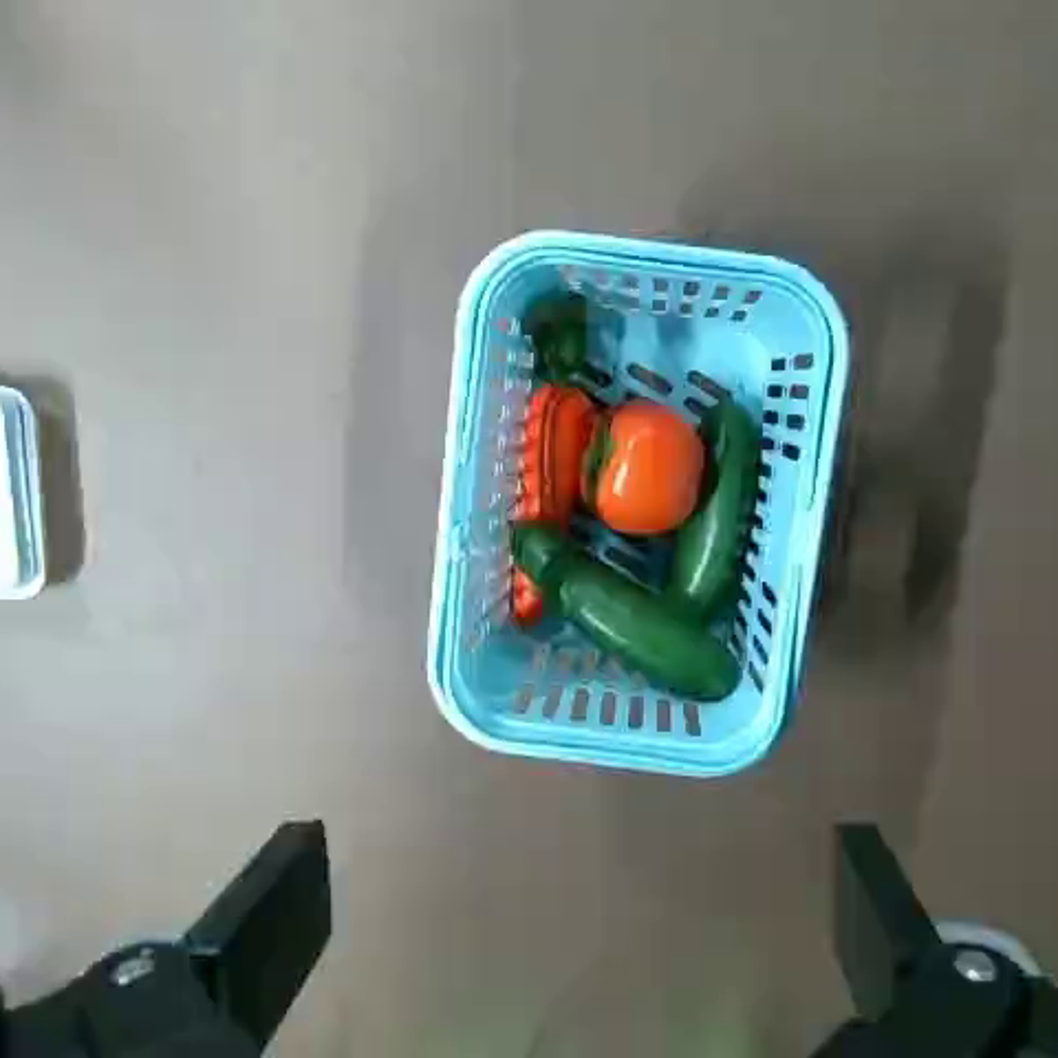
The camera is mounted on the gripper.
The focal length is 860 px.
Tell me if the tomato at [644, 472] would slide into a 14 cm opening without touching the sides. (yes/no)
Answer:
Yes
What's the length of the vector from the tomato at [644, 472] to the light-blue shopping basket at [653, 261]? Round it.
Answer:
13 cm
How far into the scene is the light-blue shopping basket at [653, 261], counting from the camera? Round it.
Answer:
43 cm
